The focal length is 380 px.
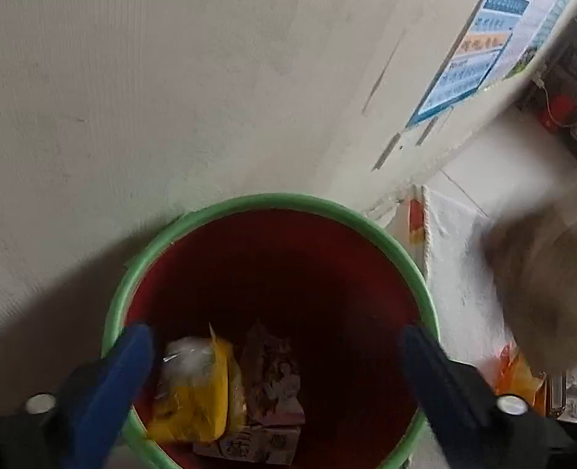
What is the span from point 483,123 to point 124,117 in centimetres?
155.8

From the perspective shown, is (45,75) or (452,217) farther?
(452,217)

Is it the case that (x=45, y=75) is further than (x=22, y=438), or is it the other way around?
(x=45, y=75)

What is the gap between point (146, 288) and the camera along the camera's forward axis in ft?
0.878

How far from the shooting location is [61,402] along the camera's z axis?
7.2 centimetres

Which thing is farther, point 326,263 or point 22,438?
point 326,263

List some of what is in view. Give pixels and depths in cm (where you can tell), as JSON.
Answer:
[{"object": "pink carton", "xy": [269, 382], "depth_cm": 38.4}, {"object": "yellow snack wrapper", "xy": [195, 394]}, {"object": "green-rimmed red bin", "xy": [277, 202], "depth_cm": 30.4}]

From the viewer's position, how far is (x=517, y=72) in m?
1.140

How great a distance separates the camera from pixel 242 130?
28.0 centimetres

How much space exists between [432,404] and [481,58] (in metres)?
0.741

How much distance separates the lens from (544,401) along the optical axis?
26.3 cm

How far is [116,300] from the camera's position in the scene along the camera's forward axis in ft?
0.758

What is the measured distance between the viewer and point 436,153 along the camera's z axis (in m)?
1.026

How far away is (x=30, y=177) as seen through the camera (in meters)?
0.164

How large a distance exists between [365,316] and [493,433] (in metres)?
0.278

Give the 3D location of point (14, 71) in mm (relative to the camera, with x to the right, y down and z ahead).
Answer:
(-113, -67, 117)

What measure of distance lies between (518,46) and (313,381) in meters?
0.996

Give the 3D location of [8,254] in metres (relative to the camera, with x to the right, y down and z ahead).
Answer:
(-0.170, 0.013, 0.186)
